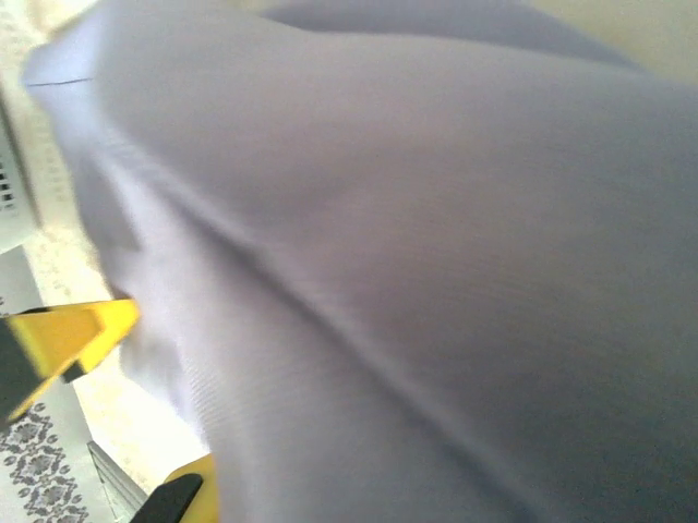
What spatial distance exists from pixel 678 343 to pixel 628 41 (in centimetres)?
6.8

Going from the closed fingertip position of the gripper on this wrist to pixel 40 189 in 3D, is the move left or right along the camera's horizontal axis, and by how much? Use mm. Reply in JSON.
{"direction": "left", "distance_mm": 311}

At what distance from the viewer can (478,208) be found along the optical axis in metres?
0.123

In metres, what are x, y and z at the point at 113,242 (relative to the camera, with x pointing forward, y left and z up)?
(0.314, 0.173, 0.017)

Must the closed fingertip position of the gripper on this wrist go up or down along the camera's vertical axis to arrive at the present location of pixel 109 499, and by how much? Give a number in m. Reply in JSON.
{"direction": "down", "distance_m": 0.366}

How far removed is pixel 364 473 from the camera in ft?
0.208

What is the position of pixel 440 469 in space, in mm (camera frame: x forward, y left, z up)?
(69, -15, -33)

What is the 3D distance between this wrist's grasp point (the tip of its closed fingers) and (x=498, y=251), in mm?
62

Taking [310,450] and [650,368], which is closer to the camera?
[310,450]

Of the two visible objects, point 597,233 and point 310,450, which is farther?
point 597,233

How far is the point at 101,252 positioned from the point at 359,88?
0.908ft

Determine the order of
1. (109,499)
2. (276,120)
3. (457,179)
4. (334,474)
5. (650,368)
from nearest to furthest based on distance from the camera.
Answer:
(334,474)
(650,368)
(457,179)
(276,120)
(109,499)

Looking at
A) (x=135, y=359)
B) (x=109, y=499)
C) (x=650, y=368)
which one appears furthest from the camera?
(x=109, y=499)

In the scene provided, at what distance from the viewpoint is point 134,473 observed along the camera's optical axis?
0.537 metres

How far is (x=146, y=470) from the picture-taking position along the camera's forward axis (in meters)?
0.486

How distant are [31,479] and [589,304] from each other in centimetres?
84.5

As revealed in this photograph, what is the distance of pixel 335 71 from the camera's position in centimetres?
14.6

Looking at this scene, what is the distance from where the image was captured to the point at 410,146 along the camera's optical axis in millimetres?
133

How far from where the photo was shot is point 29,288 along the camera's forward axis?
64.4 cm

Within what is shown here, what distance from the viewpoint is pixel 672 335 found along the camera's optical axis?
9.9 centimetres

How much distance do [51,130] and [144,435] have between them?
0.999 feet

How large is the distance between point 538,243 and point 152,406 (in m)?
0.390

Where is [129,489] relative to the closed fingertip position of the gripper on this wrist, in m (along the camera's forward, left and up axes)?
(0.500, 0.308, -0.278)

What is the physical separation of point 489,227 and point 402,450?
0.235ft

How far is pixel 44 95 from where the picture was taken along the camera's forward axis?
1.045ft

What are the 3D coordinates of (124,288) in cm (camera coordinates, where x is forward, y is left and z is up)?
(33.0, 17.4, -1.7)

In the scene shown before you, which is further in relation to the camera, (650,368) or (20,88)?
(20,88)
